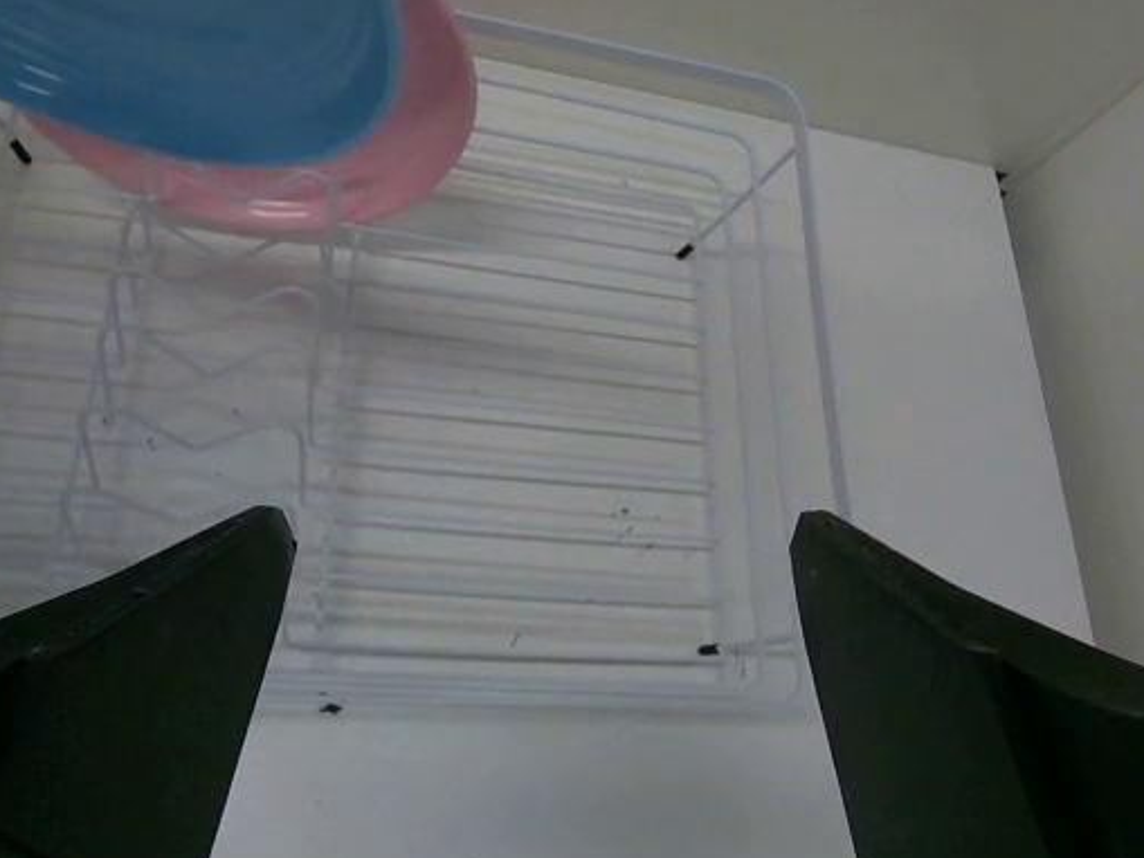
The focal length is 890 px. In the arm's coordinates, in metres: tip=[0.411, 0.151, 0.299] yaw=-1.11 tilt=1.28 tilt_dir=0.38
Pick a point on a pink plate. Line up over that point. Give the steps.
Pink plate: pixel (419, 126)
Where the gripper would land: (413, 694)
Gap right in the picture ≈ -0.023 m
Gap up in the picture ≈ 0.231 m
Picture right, in the arm's axes = (cos(yaw), sin(yaw)) = (cos(-1.11), sin(-1.11)) = (0.445, -0.896)
Picture up, in the arm's axes = (-sin(yaw), cos(yaw)) = (0.896, 0.445)
Move = gap right × picture right + gap up × picture up = -0.023 × (0.445, -0.896) + 0.231 × (0.896, 0.445) = (0.197, 0.123) m
Goal = tip + move = (0.411, 0.151) + (0.197, 0.123) = (0.608, 0.274) m
Length of the move = √(0.197² + 0.123²) = 0.232 m
Lined up already (within 0.02 m)? 0.232 ≥ 0.02, so no
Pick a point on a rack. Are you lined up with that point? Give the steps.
Rack: pixel (576, 331)
Where the gripper would land: (413, 694)
Gap right in the picture ≈ 0.076 m
Gap up in the picture ≈ 0.197 m
Picture right, in the arm's axes = (cos(yaw), sin(yaw)) = (cos(-1.11), sin(-1.11)) = (0.445, -0.896)
Picture up, in the arm's axes = (-sin(yaw), cos(yaw)) = (0.896, 0.445)
Move = gap right × picture right + gap up × picture up = 0.076 × (0.445, -0.896) + 0.197 × (0.896, 0.445) = (0.210, 0.020) m
Goal = tip + move = (0.411, 0.151) + (0.210, 0.020) = (0.621, 0.171) m
Length of the move = √(0.210² + 0.020²) = 0.211 m
Lined up (within 0.02 m)? 0.211 ≥ 0.02, so no
